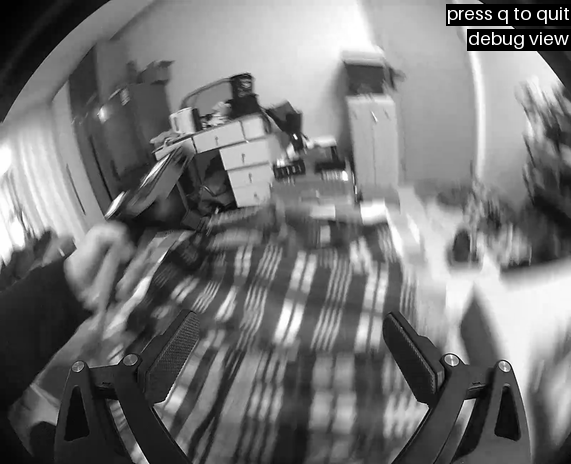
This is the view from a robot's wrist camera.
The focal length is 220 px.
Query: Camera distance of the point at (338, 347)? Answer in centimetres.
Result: 23.4
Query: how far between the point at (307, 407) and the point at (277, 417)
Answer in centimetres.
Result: 3.3
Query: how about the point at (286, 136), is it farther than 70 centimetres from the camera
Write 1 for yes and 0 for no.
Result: 1
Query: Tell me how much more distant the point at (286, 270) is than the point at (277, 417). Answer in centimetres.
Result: 16.2
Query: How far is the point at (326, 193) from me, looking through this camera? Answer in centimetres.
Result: 112.1
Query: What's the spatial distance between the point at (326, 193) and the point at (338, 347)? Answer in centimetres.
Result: 98.0
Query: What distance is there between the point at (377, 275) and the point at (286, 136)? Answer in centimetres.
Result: 159.5
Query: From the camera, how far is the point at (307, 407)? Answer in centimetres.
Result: 18.0
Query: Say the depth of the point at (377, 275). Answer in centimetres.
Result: 30.7
